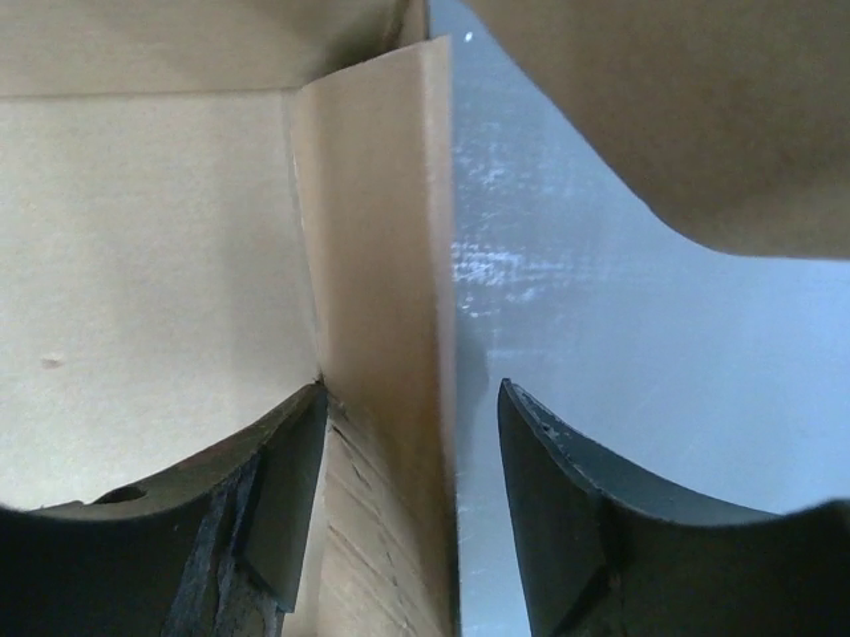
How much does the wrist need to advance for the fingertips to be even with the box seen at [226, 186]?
Around 3.2 cm
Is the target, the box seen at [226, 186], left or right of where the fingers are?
Left
